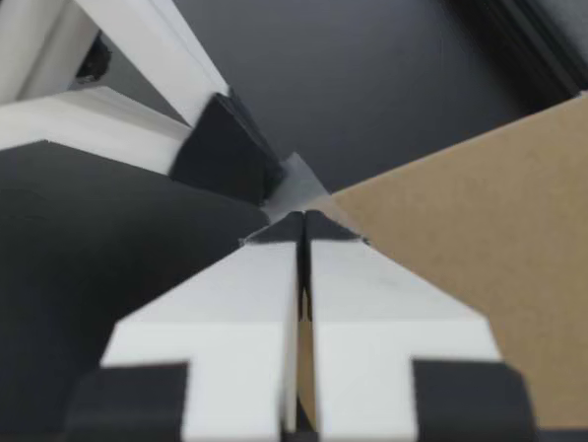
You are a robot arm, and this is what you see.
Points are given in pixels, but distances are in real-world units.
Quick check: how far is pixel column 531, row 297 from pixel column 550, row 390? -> Roughly 1.0 inches
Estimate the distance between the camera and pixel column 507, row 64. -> Roughly 13.9 inches
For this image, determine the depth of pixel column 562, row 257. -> Roughly 6.7 inches
